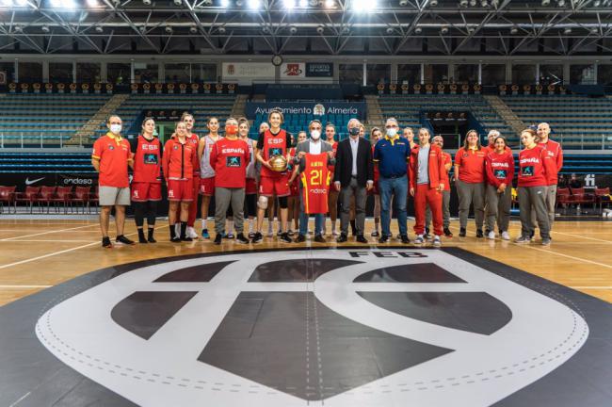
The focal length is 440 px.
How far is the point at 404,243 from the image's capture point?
5773 mm

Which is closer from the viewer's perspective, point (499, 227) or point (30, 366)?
point (30, 366)

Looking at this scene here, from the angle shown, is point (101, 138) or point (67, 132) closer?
point (101, 138)

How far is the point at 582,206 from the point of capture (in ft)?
48.8

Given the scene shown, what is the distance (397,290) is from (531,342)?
43.7 inches

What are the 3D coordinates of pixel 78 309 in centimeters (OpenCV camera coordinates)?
(-137, 64, 263)

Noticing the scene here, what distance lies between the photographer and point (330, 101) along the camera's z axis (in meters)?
20.6

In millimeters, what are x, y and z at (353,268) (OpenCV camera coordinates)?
(423, 582, 3885)

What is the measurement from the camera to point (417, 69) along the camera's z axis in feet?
78.0

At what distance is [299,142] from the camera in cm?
589

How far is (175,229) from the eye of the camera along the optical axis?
6.18m

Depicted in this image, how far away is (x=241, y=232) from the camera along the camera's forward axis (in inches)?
224

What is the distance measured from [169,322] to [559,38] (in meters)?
25.4

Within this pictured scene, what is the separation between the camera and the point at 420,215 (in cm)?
585

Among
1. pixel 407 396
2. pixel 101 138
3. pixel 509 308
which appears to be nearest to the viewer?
pixel 407 396

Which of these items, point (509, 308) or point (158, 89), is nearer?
point (509, 308)

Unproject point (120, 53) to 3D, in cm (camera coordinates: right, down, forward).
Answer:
(-989, -803, 2333)

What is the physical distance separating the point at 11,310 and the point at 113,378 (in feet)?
4.58

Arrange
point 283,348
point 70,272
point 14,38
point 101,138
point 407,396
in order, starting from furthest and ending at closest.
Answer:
point 14,38 → point 101,138 → point 70,272 → point 283,348 → point 407,396

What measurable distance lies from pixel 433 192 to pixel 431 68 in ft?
65.1

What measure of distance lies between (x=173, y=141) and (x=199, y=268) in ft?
8.41

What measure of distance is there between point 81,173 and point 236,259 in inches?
499

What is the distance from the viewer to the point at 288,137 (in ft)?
19.5
